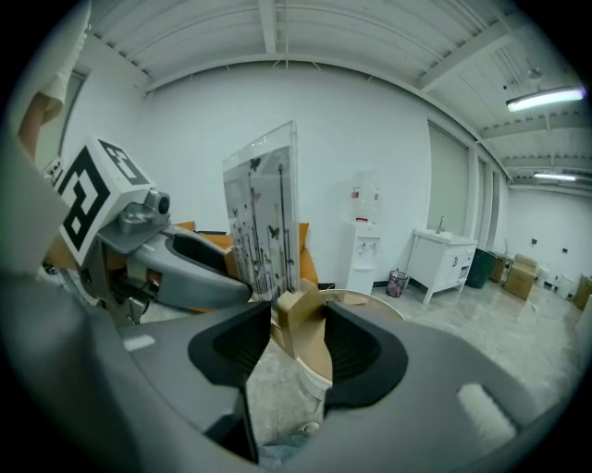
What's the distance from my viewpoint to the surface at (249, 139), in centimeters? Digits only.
119.6
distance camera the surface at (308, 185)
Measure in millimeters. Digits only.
1308
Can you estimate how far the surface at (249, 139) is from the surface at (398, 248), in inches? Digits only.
80.8
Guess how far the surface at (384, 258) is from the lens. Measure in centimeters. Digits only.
148.5
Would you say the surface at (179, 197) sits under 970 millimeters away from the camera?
No.
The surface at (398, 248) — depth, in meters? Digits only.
1.470
